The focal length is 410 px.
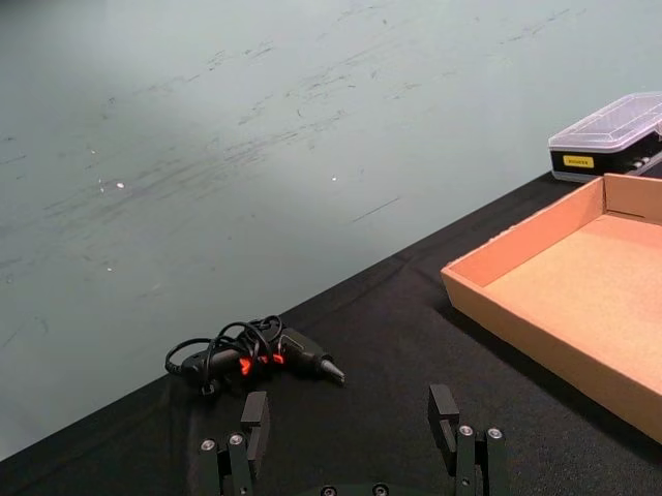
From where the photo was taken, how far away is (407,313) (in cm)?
38.0

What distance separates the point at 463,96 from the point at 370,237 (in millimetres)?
313

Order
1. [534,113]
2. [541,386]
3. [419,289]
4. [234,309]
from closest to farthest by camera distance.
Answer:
1. [541,386]
2. [419,289]
3. [234,309]
4. [534,113]

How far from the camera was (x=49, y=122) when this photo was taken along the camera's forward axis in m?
0.575

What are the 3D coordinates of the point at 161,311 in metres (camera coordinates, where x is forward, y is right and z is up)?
(0.704, -0.296, -0.121)

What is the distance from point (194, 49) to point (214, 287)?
0.387 metres

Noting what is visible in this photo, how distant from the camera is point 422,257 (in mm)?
454

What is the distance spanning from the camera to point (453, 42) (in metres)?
0.717

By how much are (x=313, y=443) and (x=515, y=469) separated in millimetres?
132

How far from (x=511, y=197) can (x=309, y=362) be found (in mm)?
326

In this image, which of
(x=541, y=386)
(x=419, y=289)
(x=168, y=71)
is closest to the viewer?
(x=541, y=386)

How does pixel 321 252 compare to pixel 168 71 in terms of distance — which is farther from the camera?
pixel 321 252

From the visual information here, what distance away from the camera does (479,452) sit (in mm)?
138

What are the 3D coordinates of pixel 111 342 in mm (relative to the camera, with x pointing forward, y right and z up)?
(694, -380, -173)

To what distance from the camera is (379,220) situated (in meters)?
0.779

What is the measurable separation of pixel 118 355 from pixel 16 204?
29.3 cm

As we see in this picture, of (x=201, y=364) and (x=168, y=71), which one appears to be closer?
(x=201, y=364)

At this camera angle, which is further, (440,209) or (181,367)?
(440,209)

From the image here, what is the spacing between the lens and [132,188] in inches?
24.91

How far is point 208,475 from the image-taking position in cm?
12.7

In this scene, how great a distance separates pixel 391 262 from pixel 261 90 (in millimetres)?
367

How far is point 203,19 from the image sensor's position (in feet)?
1.947

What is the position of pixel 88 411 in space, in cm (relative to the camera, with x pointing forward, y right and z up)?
(71.8, -43.4, -30.2)
